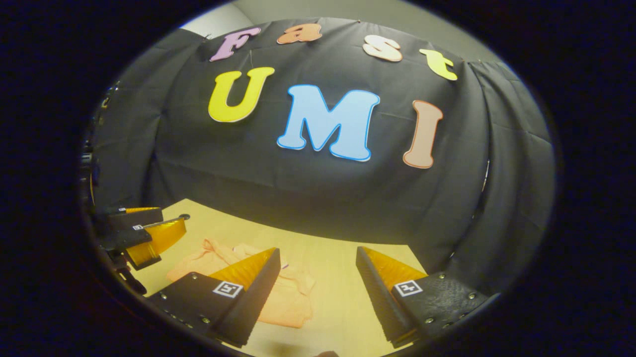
Q1. Estimate, in the real 3D scene, the distance from pixel <251, 144> to pixel <414, 147>.
[1] 63.7 centimetres
[2] 111.4 centimetres
[3] 194.7 centimetres
A1. 1

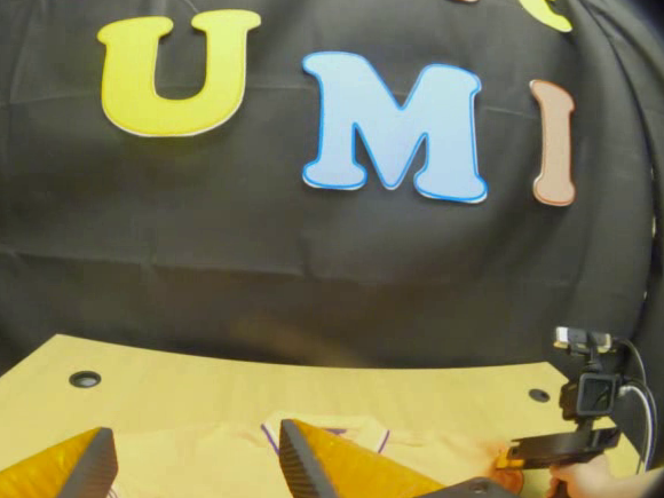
Q2. Estimate, in the real 3D scene, the distance from pixel <215, 416> to pixel <342, 408>.
[1] 35.7 centimetres
[2] 20.7 centimetres
A2. 2

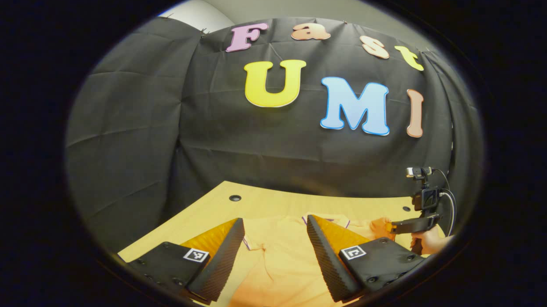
Q3. Estimate, in the real 3D scene, the distance from pixel <283, 199> to pixel <330, 159>.
[1] 56.1 centimetres
[2] 32.2 centimetres
[3] 97.7 centimetres
[4] 18.5 centimetres
A3. 2

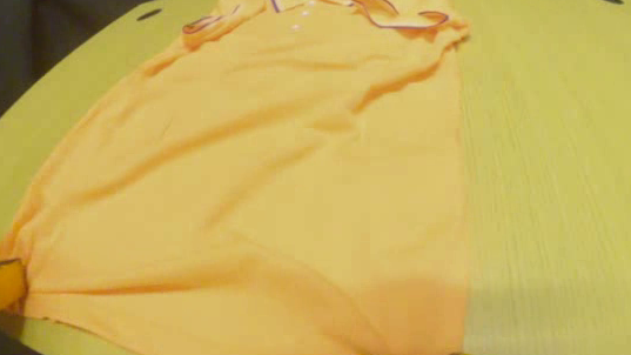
Q4. Estimate, in the real 3D scene, the distance from pixel <366, 297> to pixel <434, 81>.
[1] 11.3 centimetres
[2] 19.9 centimetres
[3] 34.8 centimetres
A4. 2

